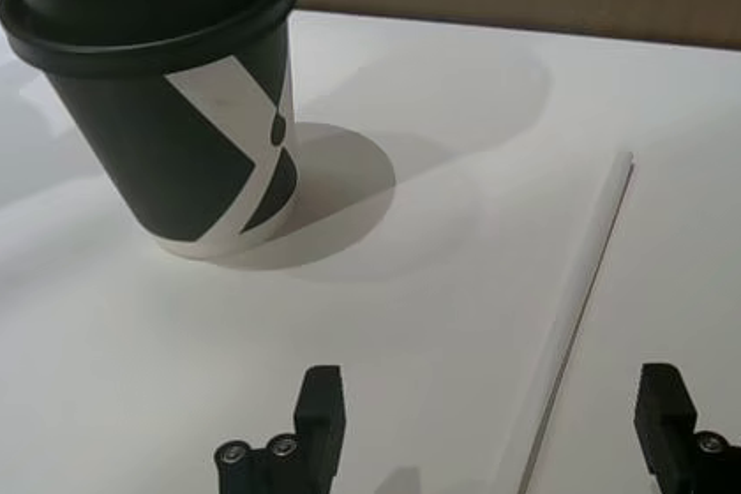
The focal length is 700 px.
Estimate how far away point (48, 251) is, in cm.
27.8
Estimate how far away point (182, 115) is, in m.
0.21
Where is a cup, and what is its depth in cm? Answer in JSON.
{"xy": [150, 6], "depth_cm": 19.5}
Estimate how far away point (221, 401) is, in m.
0.23
